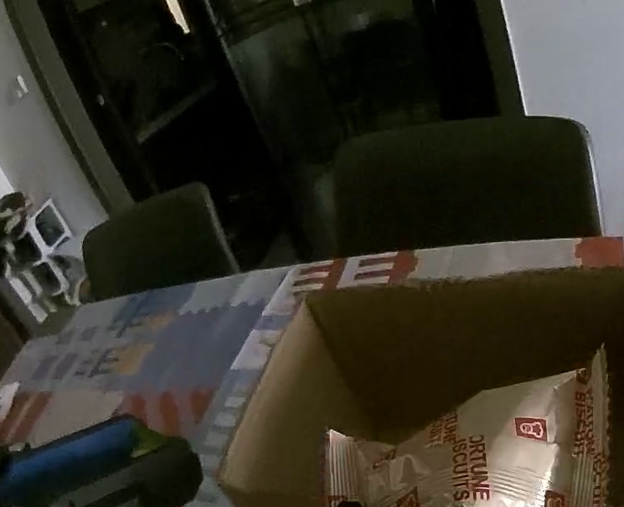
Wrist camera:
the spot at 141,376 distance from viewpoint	66.6 centimetres
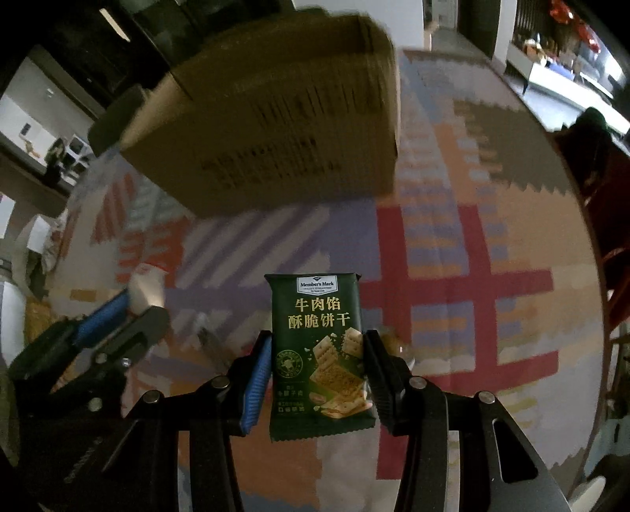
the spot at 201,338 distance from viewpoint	22.0 centimetres
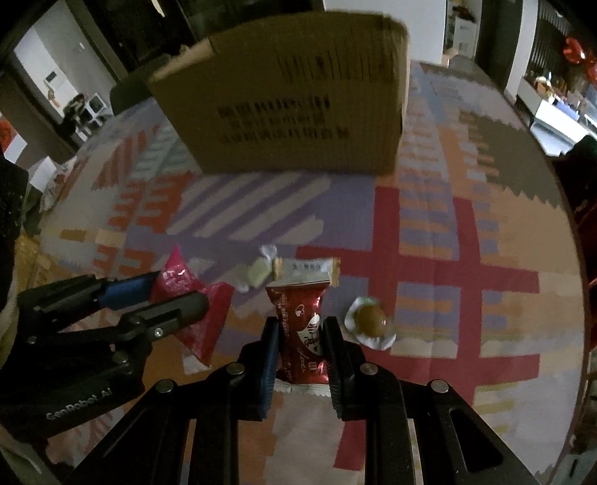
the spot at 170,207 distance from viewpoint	28.2 centimetres
